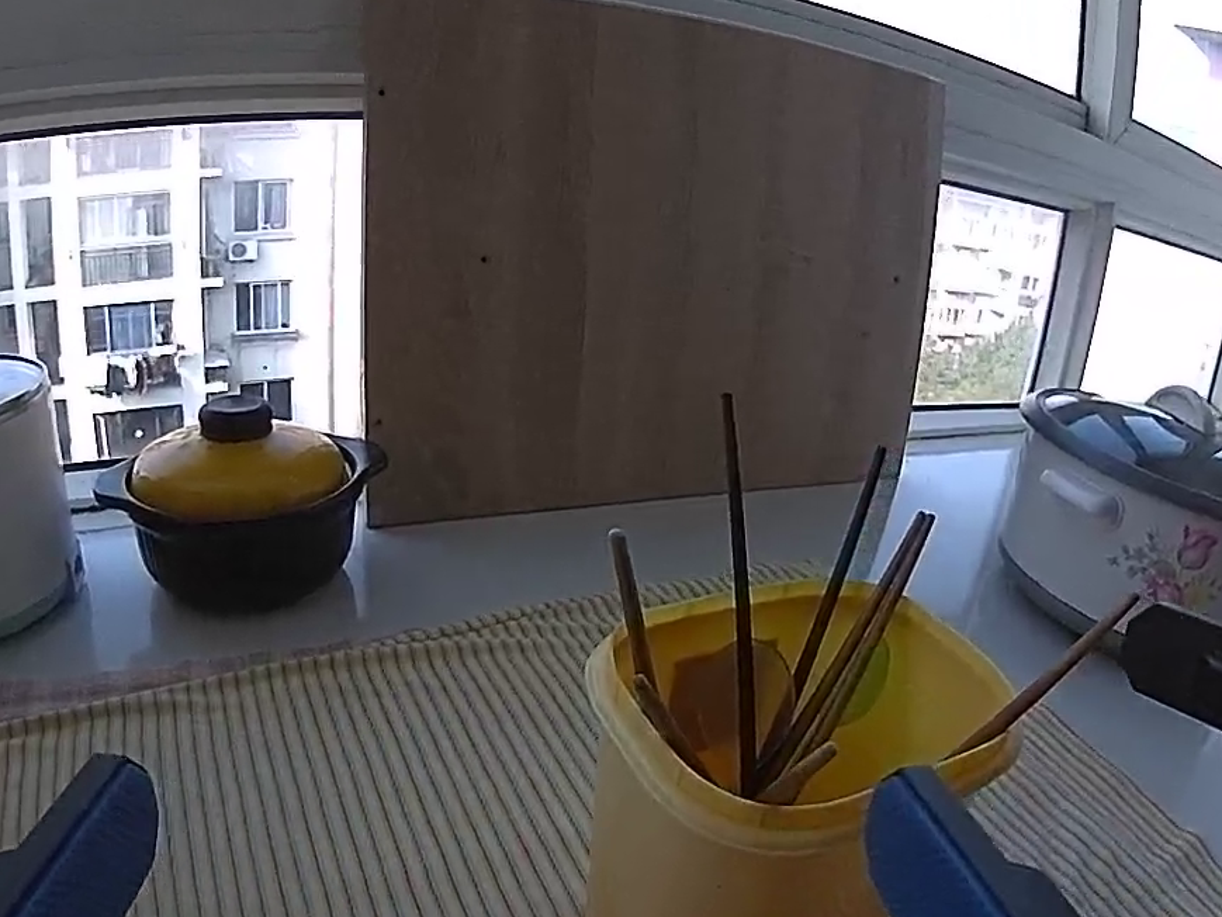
the yellow lid at pixel (235, 463) real-world length ... 13.9 cm
further back: the wooden board at pixel (619, 215) or the brown wooden chopstick at pixel (1008, 716) ... The wooden board
the yellow lid at pixel (235, 463) range from camera ... 52.1 cm
